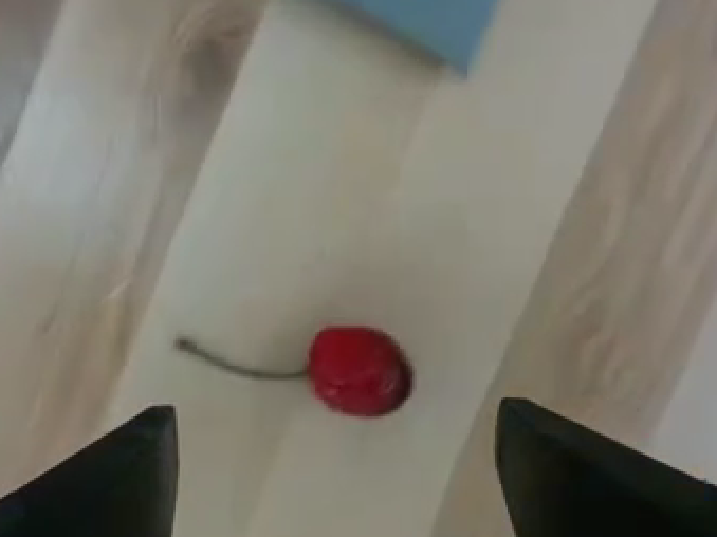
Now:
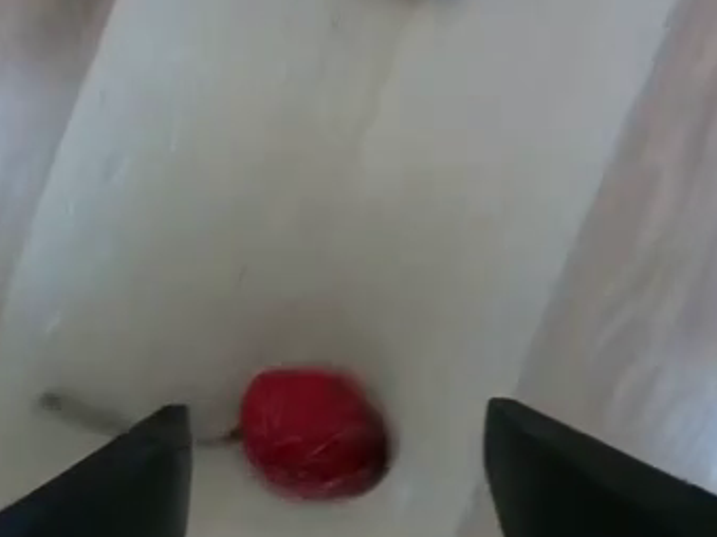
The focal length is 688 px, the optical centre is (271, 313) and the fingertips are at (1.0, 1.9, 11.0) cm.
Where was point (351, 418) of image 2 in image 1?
[384, 360]
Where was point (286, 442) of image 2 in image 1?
[339, 376]
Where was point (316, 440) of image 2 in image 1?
[359, 375]
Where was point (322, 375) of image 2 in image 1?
[366, 329]
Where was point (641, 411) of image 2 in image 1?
[603, 370]
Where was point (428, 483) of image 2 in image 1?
[440, 412]
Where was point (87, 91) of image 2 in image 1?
[215, 143]
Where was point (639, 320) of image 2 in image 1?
[599, 303]
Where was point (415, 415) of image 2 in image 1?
[429, 361]
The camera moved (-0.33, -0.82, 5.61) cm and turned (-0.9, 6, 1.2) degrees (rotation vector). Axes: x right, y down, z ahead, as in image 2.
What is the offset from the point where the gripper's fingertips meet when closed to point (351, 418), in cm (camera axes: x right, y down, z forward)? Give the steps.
In image 1: (384, 360)
Lens distortion: small
Without the rotation = (384, 360) rotated by (0.9, -6, -1.2) degrees = (312, 347)
Shift in y = 347 - 418 = -71 px
Pixels from centre = 347 - 313 = 34 px
Depth = (focal length × move down - pixels from centre × move ahead) / shift = (688 × (-0.82) - 34 × 5.61) / (-71) = (-564.16 - 190.74) / (-71) = -754.9 / (-71) = 10.6 cm
Right of the camera = (x - centre x) × depth / focal length = (351 - 271) × 10.6 / 688 = 1.2 cm
Down from the camera = (y - centre y) × depth / focal length = (418 - 313) × 10.6 / 688 = 1.6 cm
From the fingertips = (right, down, depth) - fingertips = (1.2, 1.6, 10.6) - (1.0, 1.9, 11.0) = (0.2, -0.3, -0.4) cm
Between the fingers? yes
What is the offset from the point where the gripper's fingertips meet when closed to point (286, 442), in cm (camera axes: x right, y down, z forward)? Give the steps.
In image 1: (339, 376)
Lens distortion: small
Without the rotation = (339, 376) rotated by (0.9, -6, -1.2) degrees = (268, 364)
Shift in y = 364 - 442 = -78 px
Pixels from centre = 364 - 313 = 51 px
Depth = (focal length × move down - pixels from centre × move ahead) / shift = (688 × (-0.82) - 51 × 5.61) / (-78) = (-564.16 - 286.11) / (-78) = -850.27 / (-78) = 10.9 cm
Right of the camera = (x - centre x) × depth / focal length = (286 - 271) × 10.9 / 688 = 0.2 cm
Down from the camera = (y - centre y) × depth / focal length = (442 - 313) × 10.9 / 688 = 2.0 cm
From the fingertips = (right, down, depth) - fingertips = (0.2, 2.0, 10.9) - (1.0, 1.9, 11.0) = (-0.8, 0.1, -0.1) cm
Between the fingers? yes
